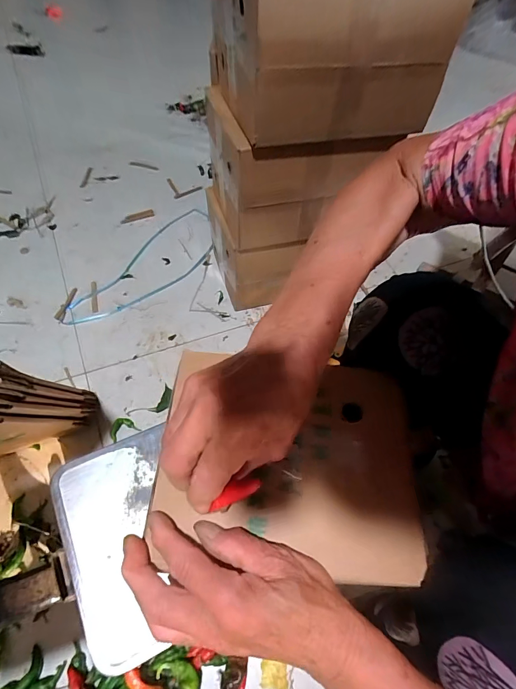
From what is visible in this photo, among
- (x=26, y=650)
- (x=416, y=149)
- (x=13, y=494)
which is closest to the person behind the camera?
(x=416, y=149)

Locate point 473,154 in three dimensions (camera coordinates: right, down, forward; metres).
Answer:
(0.150, -0.128, 0.254)

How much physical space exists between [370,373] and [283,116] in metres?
0.419

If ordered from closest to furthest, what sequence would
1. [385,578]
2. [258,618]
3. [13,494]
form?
1. [258,618]
2. [385,578]
3. [13,494]

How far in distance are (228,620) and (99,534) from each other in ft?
1.272

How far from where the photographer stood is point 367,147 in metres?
0.654

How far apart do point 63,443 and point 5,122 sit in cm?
118.5

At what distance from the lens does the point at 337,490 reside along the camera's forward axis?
0.265 metres

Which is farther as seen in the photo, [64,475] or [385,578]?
[64,475]

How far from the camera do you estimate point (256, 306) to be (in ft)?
2.979

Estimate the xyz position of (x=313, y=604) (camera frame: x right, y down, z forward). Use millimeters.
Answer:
(35, 164, 200)

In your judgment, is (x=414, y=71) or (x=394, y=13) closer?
(x=394, y=13)

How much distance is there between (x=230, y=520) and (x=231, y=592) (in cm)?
5.6

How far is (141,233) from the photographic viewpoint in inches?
42.51

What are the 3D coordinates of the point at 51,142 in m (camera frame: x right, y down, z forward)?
(-0.695, -0.669, 1.312)

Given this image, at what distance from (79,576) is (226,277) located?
25.82 inches

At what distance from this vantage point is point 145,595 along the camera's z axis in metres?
0.208

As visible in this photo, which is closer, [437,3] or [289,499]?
[289,499]

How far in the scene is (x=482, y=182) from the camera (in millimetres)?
251

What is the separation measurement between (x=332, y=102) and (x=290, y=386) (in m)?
0.529

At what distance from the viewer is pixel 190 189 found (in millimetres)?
1240

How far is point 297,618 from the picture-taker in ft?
0.632

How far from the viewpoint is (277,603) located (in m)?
0.194
